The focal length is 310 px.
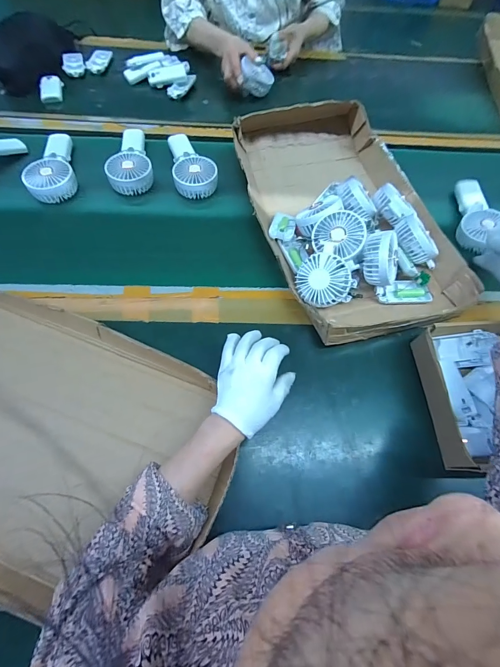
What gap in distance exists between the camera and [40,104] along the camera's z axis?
73.2 centimetres

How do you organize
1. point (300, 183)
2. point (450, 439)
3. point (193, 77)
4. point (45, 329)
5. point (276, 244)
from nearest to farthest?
point (450, 439) < point (45, 329) < point (276, 244) < point (300, 183) < point (193, 77)

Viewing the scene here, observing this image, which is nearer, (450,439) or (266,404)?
(266,404)

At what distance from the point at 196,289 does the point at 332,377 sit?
10.88 inches

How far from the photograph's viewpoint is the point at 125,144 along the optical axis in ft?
2.144

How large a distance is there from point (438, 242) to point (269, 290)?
0.328 meters

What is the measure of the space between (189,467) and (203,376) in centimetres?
12.5

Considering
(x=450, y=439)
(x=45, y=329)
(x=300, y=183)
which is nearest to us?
(x=450, y=439)

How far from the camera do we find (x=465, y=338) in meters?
0.491

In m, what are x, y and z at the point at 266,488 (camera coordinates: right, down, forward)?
(0.023, 0.213, 0.427)

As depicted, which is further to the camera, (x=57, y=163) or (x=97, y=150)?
(x=97, y=150)

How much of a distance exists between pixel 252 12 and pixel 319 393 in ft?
3.333

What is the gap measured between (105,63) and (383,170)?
0.761 m

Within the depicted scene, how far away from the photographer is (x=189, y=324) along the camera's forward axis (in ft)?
1.709

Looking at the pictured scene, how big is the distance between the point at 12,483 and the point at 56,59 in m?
0.941

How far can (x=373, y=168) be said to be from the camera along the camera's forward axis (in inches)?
27.09

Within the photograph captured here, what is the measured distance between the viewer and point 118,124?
713mm

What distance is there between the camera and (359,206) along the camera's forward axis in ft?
1.886

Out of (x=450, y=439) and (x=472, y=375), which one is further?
(x=472, y=375)

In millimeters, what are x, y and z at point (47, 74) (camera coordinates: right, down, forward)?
(-491, -627, 750)

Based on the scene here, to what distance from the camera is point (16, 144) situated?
0.656 meters

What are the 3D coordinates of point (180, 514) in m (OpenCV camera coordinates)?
(-0.077, 0.200, 0.343)

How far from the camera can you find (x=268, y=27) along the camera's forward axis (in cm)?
85.1
